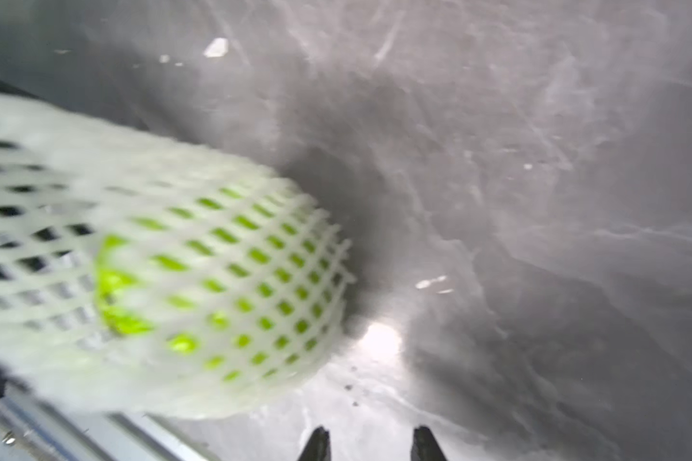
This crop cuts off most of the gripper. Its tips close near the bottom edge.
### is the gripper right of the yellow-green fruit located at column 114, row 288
Yes

